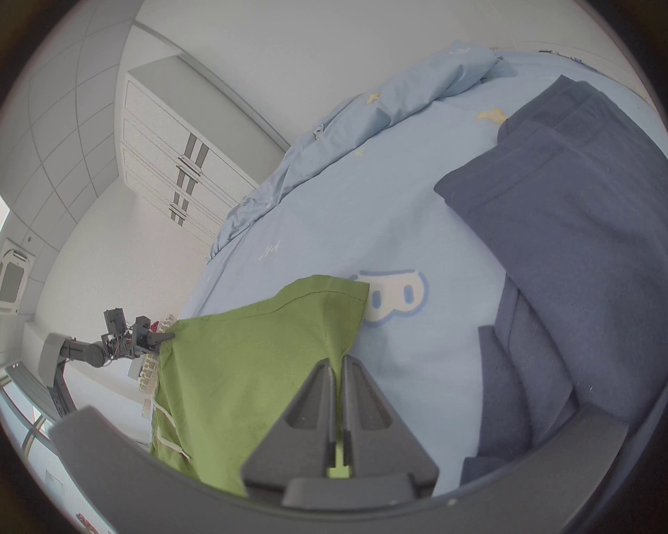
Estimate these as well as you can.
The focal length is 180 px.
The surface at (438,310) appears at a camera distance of 7.7 centimeters.
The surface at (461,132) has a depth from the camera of 13.2 centimeters.
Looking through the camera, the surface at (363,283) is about 10.8 centimeters away.
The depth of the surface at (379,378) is 7.7 centimeters.
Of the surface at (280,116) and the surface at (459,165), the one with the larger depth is the surface at (280,116).
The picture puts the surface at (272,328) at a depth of 14.4 centimeters.
